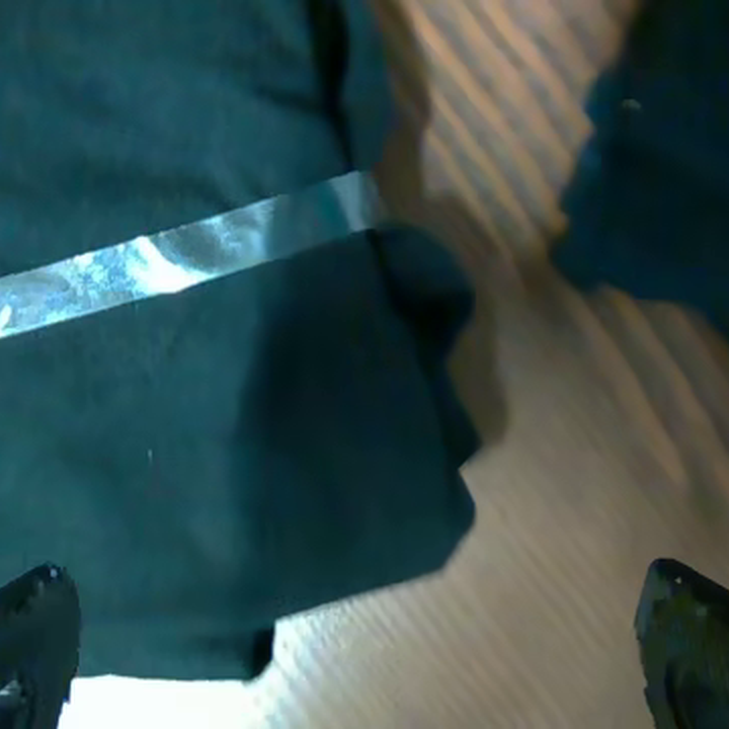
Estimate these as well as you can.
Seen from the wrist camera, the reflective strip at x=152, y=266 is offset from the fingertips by 4.0 cm to the left.
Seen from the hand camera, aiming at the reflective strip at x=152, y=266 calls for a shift up.
